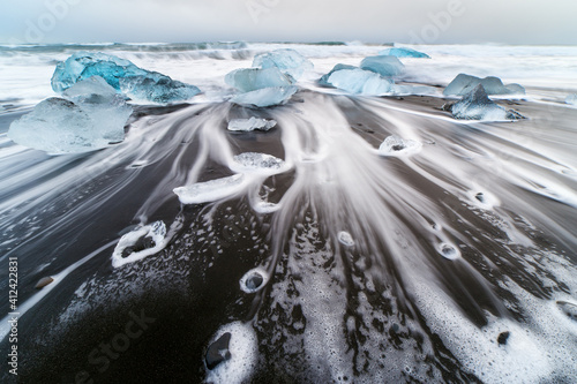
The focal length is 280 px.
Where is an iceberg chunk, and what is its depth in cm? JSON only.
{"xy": [120, 76], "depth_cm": 386.8}
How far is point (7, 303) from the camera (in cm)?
107.4
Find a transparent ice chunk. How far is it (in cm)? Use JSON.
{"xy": [73, 125], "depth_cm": 204.4}
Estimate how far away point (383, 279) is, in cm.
113.0
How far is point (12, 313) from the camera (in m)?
1.05
